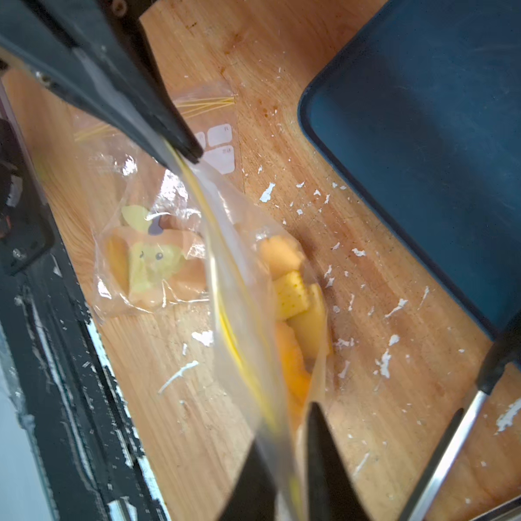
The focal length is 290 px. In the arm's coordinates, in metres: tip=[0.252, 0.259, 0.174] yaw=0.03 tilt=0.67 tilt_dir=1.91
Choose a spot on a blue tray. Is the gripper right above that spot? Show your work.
Blue tray: pixel (436, 111)
Where the gripper would land: (339, 352)
Offset right in the picture ≈ 0.087 m
Offset up in the picture ≈ 0.188 m
Picture right, in the arm's axes = (cos(yaw), sin(yaw)) = (cos(0.03), sin(0.03)) = (1.000, 0.030)
Picture up, in the arm's axes = (-sin(yaw), cos(yaw)) = (-0.030, 1.000)
Move = offset right · picture right + offset up · picture up = 0.087 · (1.000, 0.030) + 0.188 · (-0.030, 1.000) = (0.081, 0.191) m
Target = tip + move = (0.252, 0.259) + (0.081, 0.191) = (0.333, 0.450) m
Length of the move = √(0.081² + 0.191²) = 0.207 m
Lined up (within 0.02 m)? 0.207 ≥ 0.02, so no
